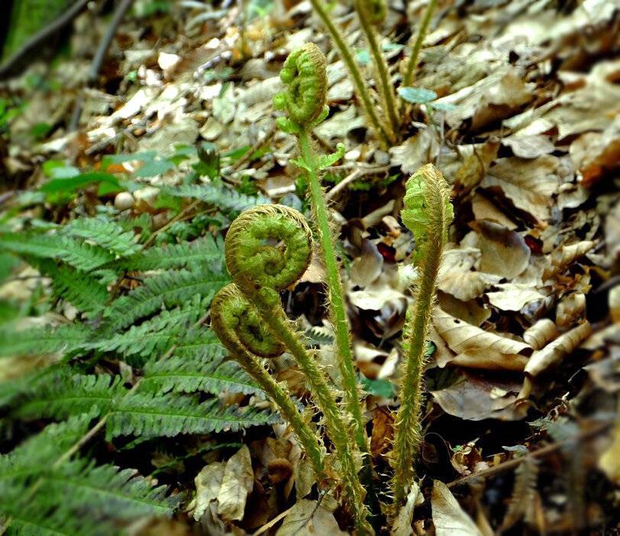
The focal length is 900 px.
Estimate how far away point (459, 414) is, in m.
0.645
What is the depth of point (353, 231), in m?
0.870
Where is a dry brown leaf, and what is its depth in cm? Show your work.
Location: (473, 337)
Edges: (433, 323), (531, 351)
Size in the image = sqrt((531 - 433)**2 + (351 - 323)**2) = 102 px
Physical size ~ 7.9 cm
Distance from the camera = focal length * physical size / size in the image = 900 * 7.9 / 102 = 69.7 cm
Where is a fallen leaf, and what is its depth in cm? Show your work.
Location: (526, 183)
Edges: (489, 169), (554, 193)
Size in the image = sqrt((554 - 489)**2 + (193 - 169)**2) = 69 px
Physical size ~ 6.3 cm
Distance from the camera = focal length * physical size / size in the image = 900 * 6.3 / 69 = 82.2 cm
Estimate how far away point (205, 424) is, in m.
0.623
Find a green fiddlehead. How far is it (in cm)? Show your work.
Location: (323, 227)
Edges: (295, 50), (369, 463)
Size in the image = sqrt((369 - 295)**2 + (463 - 50)**2) = 420 px
Physical size ~ 27.0 cm
Distance from the camera = focal length * physical size / size in the image = 900 * 27.0 / 420 = 57.9 cm
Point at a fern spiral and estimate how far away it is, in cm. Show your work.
Location: (427, 256)
Edges: (396, 506), (430, 164)
Size in the image = sqrt((430 - 396)**2 + (506 - 164)**2) = 344 px
Physical size ~ 20.7 cm
Distance from the camera = focal length * physical size / size in the image = 900 * 20.7 / 344 = 54.2 cm
